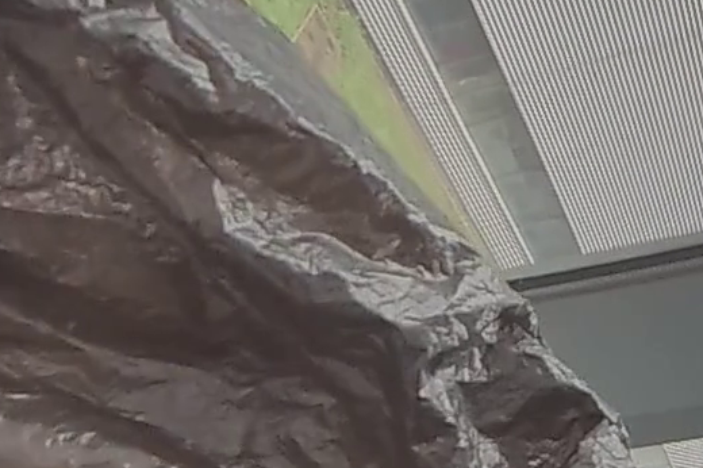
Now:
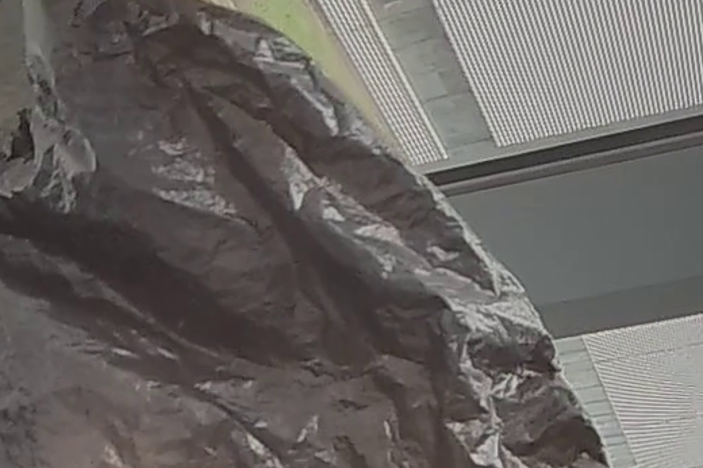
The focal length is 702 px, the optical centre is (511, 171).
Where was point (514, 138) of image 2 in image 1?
[587, 218]
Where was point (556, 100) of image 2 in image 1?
[630, 180]
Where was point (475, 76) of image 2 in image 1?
[549, 156]
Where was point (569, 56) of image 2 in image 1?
[644, 135]
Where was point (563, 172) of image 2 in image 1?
[636, 252]
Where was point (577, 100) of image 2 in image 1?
[652, 180]
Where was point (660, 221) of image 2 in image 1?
out of view
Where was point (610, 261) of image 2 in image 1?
[684, 343]
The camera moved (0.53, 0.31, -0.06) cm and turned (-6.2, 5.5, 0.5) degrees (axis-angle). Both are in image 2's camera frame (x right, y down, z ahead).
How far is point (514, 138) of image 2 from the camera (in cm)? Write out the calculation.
Match in image 1: (587, 218)
Lens distortion: small
Corrected for the turn = (587, 218) rotated by (6.2, -5.5, -0.5) degrees = (519, 141)
Disparity in x = 519 − 514 = 5 px, too small to triangulate
Depth ≈ 63.4 cm
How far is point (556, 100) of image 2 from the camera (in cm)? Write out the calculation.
Match in image 1: (630, 180)
Lens distortion: small
Corrected for the turn = (630, 180) rotated by (6.2, -5.5, -0.5) degrees = (562, 103)
Disparity in x = 562 − 556 = 6 px, too small to triangulate
Depth ≈ 60.6 cm
